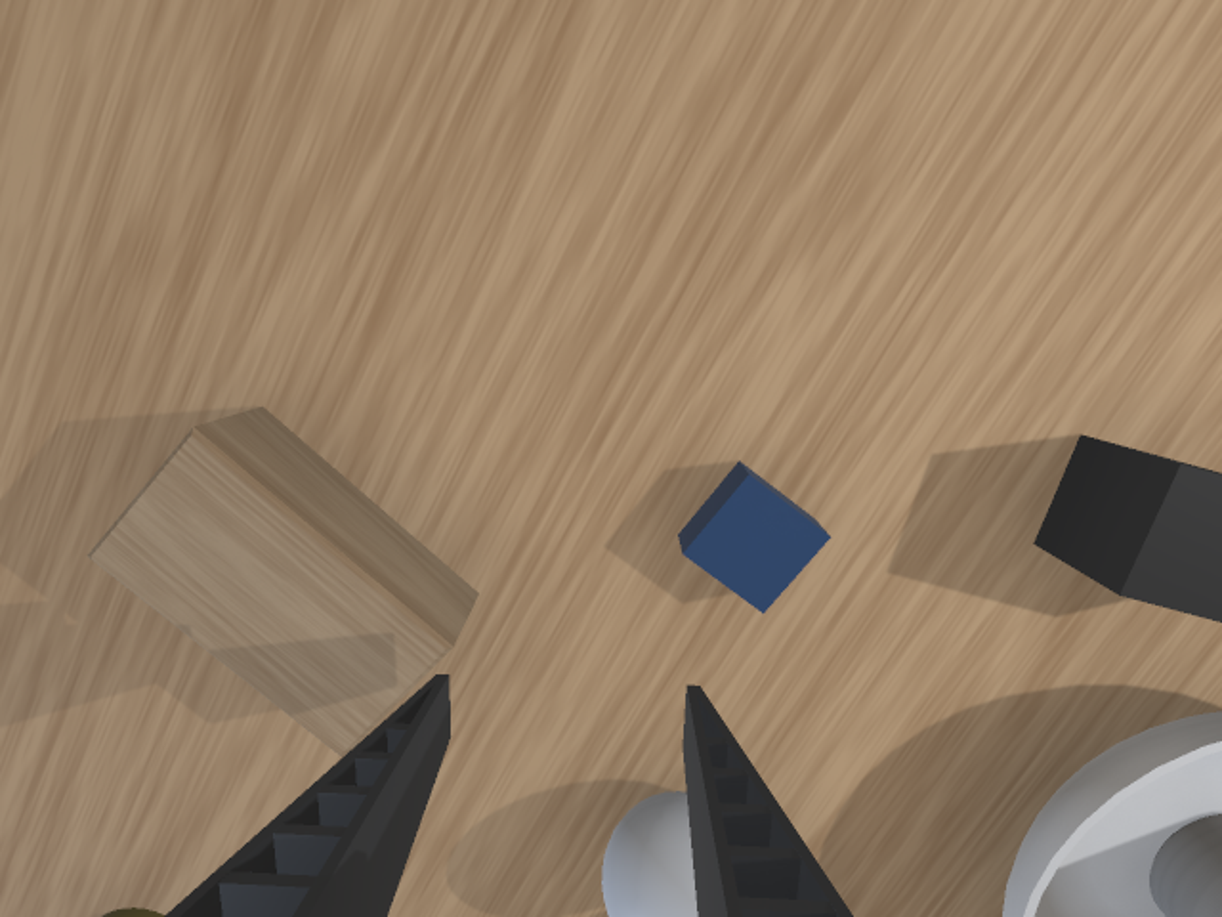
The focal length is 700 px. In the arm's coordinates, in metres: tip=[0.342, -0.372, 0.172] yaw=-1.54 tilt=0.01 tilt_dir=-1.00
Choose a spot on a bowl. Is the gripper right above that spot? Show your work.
Bowl: pixel (1127, 831)
Going straight down, the gripper lands at: (587, 558)
Error right in the image ~ 0.184 m
Error up in the image ~ -0.089 m
Image right, in the arm's axes = (cos(yaw), sin(yaw)) = (cos(-1.54), sin(-1.54)) = (0.031, -1.000)
Image up, in the arm's axes = (-sin(yaw), cos(yaw)) = (1.000, 0.031)
Move = error right * image right + error up * image up = 0.184 * (0.031, -1.000) + (-0.089) * (1.000, 0.031) = (-0.083, -0.187) m
Goal = tip + move = (0.342, -0.372) + (-0.083, -0.187) = (0.259, -0.559) m
Distance to move = sqrt((-0.083)**2 + (-0.187)**2) = 0.205 m
Lined up (within 0.02 m)? 0.205 >= 0.02, so no
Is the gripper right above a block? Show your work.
Block: pixel (751, 537)
Going straight down, the gripper lands at: (587, 558)
Error right in the image ~ 0.048 m
Error up in the image ~ 0.016 m
Image right, in the arm's axes = (cos(yaw), sin(yaw)) = (cos(-1.54), sin(-1.54)) = (0.031, -1.000)
Image up, in the arm's axes = (-sin(yaw), cos(yaw)) = (1.000, 0.031)
Move = error right * image right + error up * image up = 0.048 * (0.031, -1.000) + 0.016 * (1.000, 0.031) = (0.017, -0.048) m
Goal = tip + move = (0.342, -0.372) + (0.017, -0.048) = (0.359, -0.420) m
Distance to move = sqrt(0.017**2 + (-0.048)**2) = 0.051 m
Lined up (within 0.02 m)? 0.051 >= 0.02, so no
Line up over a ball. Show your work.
Ball: pixel (652, 860)
Going straight down, the gripper lands at: (587, 558)
Error right in the image ~ 0.023 m
Error up in the image ~ -0.077 m
Image right, in the arm's axes = (cos(yaw), sin(yaw)) = (cos(-1.54), sin(-1.54)) = (0.031, -1.000)
Image up, in the arm's axes = (-sin(yaw), cos(yaw)) = (1.000, 0.031)
Move = error right * image right + error up * image up = 0.023 * (0.031, -1.000) + (-0.077) * (1.000, 0.031) = (-0.076, -0.025) m
Goal = tip + move = (0.342, -0.372) + (-0.076, -0.025) = (0.266, -0.397) m
Distance to move = sqrt((-0.076)**2 + (-0.025)**2) = 0.080 m
Lined up before moving (within 0.02 m)? 0.080 >= 0.02, so no
